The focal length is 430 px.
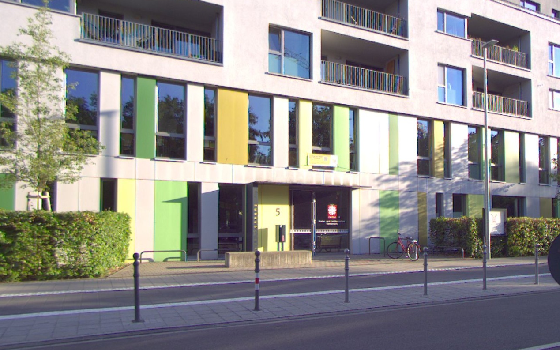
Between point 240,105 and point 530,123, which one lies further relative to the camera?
point 530,123

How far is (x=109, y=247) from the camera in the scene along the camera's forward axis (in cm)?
1341

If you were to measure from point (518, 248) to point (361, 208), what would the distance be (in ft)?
23.6

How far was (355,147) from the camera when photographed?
67.5 ft

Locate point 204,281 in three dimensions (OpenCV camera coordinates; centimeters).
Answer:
(-181, 248, 1060)

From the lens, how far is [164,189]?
16.9 metres

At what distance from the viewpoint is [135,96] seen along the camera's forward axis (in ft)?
55.3

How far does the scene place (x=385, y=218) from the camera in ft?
68.0

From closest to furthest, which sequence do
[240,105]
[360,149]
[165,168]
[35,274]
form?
[35,274] < [165,168] < [240,105] < [360,149]

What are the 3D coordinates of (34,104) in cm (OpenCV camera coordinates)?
(-696, -190, 1343)

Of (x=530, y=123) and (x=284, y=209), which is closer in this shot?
(x=284, y=209)

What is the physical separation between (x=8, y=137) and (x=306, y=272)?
9301 mm

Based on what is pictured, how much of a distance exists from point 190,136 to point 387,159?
952cm

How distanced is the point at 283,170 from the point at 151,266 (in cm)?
722

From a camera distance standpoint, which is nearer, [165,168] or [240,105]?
[165,168]

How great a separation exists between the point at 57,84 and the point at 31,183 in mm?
2775

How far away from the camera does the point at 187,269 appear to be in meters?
13.1

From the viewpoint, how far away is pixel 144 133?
16.8 meters

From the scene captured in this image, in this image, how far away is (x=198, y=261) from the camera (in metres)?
15.4

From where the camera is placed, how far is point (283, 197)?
61.6ft

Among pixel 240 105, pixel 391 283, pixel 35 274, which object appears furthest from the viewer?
pixel 240 105

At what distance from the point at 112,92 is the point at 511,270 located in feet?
48.5

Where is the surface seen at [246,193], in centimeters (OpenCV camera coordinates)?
(-133, 78, 1829)
